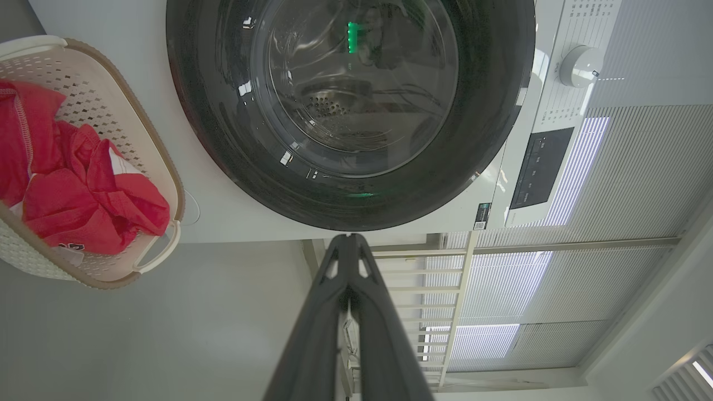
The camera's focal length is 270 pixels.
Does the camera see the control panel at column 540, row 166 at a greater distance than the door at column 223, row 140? yes
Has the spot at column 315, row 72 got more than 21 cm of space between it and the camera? yes
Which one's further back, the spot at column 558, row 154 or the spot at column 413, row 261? spot at column 413, row 261
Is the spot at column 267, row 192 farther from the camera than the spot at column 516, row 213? no
